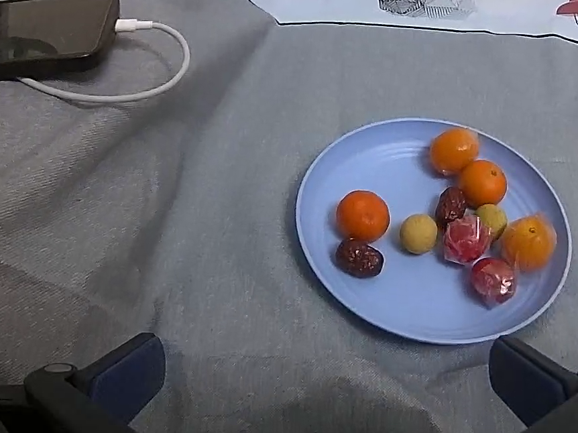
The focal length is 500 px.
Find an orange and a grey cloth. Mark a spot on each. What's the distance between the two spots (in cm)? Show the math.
Orange: at (361, 214), depth ≈ 34.3 cm
Grey cloth: at (3, 228), depth ≈ 18.0 cm
Difference in the image plane ≈ 16.1 cm
Depth difference = 34.3 - 18.0 = 16.3 cm
Distance = √(difference in the image plane² + depth difference²) = √(16.1² + 16.3²) = 22.9 cm
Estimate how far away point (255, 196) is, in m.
0.377
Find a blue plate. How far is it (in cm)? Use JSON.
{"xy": [420, 298], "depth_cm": 33.0}
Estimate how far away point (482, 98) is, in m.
0.474
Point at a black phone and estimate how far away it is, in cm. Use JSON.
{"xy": [47, 35], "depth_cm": 24.4}
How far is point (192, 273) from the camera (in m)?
0.327
